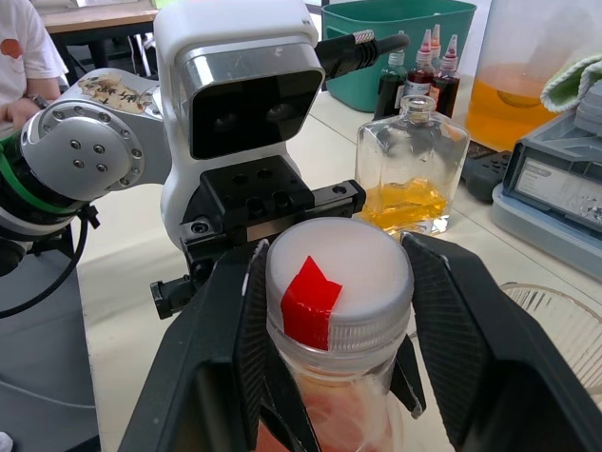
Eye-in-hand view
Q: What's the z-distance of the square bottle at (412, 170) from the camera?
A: approximately 0.334 m
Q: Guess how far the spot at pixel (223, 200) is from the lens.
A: approximately 0.133 m
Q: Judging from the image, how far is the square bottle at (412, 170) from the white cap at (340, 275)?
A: approximately 0.270 m
